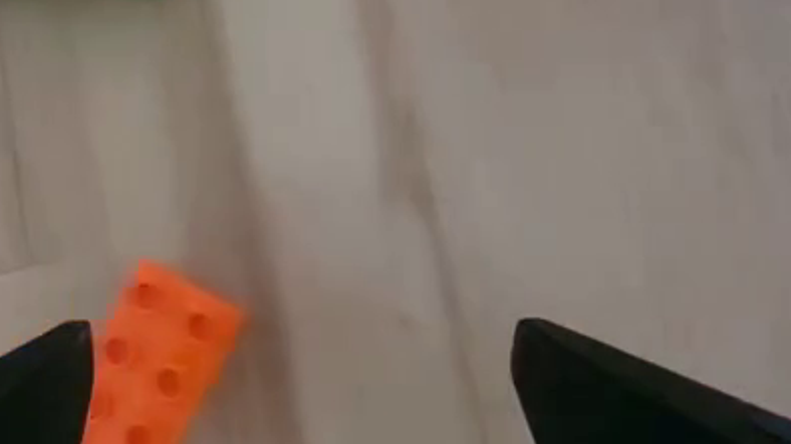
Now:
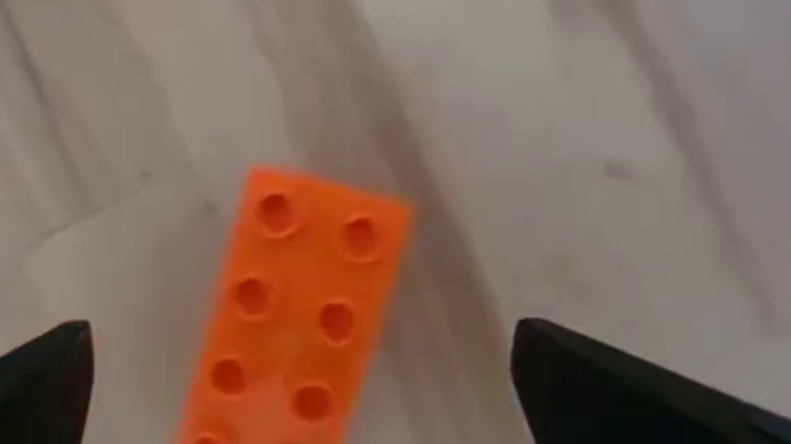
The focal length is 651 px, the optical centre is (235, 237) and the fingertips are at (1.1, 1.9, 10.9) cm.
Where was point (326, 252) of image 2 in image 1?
[173, 330]
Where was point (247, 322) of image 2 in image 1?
[110, 368]
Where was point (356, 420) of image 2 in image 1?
out of view
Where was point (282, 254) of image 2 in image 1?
[143, 325]
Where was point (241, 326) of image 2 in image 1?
[106, 370]
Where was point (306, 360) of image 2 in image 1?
[142, 405]
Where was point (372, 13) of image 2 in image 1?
[258, 160]
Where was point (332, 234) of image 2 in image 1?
[179, 319]
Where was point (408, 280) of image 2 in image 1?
[241, 368]
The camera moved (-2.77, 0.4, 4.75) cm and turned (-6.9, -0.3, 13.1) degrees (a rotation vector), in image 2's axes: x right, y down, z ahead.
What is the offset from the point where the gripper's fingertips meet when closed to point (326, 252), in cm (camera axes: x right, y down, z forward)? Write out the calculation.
In image 1: (173, 330)
Lens distortion: small
Corrected for the turn = (173, 330) rotated by (6.9, 0.3, -13.1) degrees = (191, 263)
Disparity in x = 191 - 326 = -135 px
Pixels from centre = 191 - 235 = -44 px
Depth = (focal length × move right - pixels from centre × move ahead) / disparity = (651 × (-2.77) - (-44) × 4.75) / (-135) = (-1803.27 - (-209)) / (-135) = -1594.27 / (-135) = 11.8 cm
Right of the camera = (x - centre x) × depth / focal length = (326 - 235) × 11.8 / 651 = 1.6 cm
Down from the camera = (y - centre y) × depth / focal length = (252 - 237) × 11.8 / 651 = 0.3 cm
Offset = (right, down, depth) - fingertips = (1.6, 0.3, 11.8) - (1.1, 1.9, 10.9) = (0.5, -1.6, 0.9) cm
Between the fingers? maybe
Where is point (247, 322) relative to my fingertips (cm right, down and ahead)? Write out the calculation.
In image 1: (110, 368)
Lens distortion: small
Corrected for the turn = (110, 368) rotated by (6.9, 0.3, -13.1) degrees = (139, 312)
Disparity in x = 139 - 247 = -108 px
Pixels from centre = 139 - 235 = -96 px
Depth = (focal length × move right - pixels from centre × move ahead) / disparity = (651 × (-2.77) - (-96) × 4.75) / (-108) = (-1803.27 - (-456)) / (-108) = -1347.27 / (-108) = 12.5 cm
Right of the camera = (x - centre x) × depth / focal length = (247 - 235) × 12.5 / 651 = 0.2 cm
Down from the camera = (y - centre y) × depth / focal length = (322 - 237) × 12.5 / 651 = 1.6 cm
Offset = (right, down, depth) - fingertips = (0.2, 1.6, 12.5) - (1.1, 1.9, 10.9) = (-0.9, -0.3, 1.6) cm
Between the fingers? maybe
